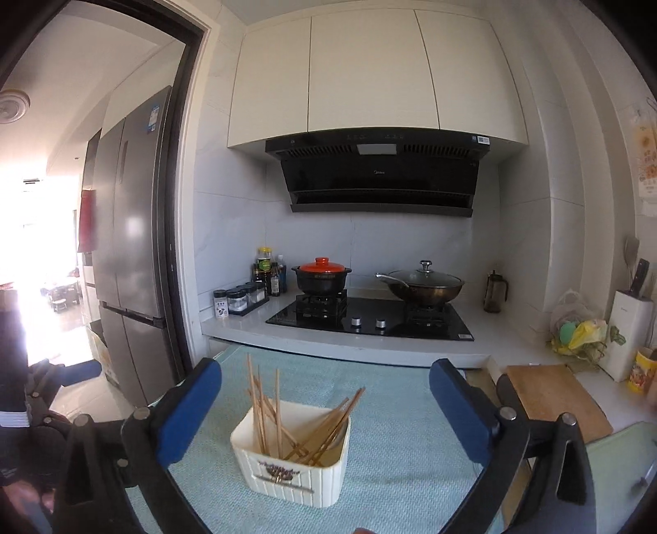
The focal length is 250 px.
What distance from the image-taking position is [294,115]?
831 millimetres

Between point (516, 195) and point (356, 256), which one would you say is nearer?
point (516, 195)

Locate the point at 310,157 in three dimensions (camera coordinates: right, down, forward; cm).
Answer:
(-6.0, -55.4, 100.5)

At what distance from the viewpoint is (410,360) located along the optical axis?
0.694m

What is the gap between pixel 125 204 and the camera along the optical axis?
0.863 metres

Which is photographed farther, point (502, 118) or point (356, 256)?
point (356, 256)

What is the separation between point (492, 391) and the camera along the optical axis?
1.740ft

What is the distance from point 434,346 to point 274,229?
1018 mm

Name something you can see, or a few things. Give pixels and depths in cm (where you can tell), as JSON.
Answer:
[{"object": "chopsticks", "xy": [267, 407], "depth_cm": 37.9}, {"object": "red-lidded pot", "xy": [322, 275], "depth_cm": 97.8}, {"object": "stove", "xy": [370, 318]}, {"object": "wok", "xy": [423, 284], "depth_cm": 82.8}]

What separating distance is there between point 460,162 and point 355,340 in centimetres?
83.1

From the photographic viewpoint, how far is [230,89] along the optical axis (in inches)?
33.64

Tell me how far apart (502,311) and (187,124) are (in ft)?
4.998

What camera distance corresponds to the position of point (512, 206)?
2.813 ft

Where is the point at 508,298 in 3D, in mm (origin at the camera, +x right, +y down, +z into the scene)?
(815, 61, 903)

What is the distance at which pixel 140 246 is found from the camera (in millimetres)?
859

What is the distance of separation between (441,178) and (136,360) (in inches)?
69.06

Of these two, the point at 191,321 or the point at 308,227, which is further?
the point at 308,227

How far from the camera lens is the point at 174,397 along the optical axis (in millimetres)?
80
